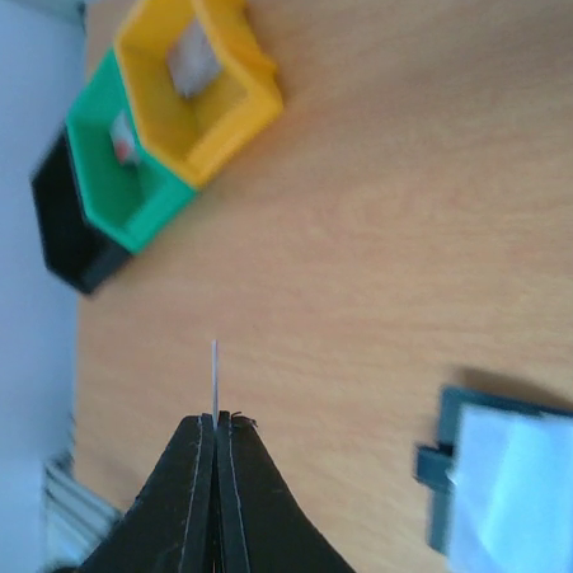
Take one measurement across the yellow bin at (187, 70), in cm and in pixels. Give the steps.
Real size: about 13.8 cm
Endpoints: (135, 121), (244, 16)
Size in pixels = sqrt((244 - 135)^2 + (121 - 16)^2) = 151 px
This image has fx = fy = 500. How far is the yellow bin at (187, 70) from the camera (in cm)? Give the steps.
Depth = focal length * real size / size in pixels = 500 * 13.8 / 151 = 45.7 cm
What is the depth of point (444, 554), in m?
0.29
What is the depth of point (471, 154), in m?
0.32
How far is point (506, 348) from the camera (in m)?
0.29
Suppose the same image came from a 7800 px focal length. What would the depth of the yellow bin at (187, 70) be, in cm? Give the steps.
Depth = focal length * real size / size in pixels = 7800 * 13.8 / 151 = 712.8 cm
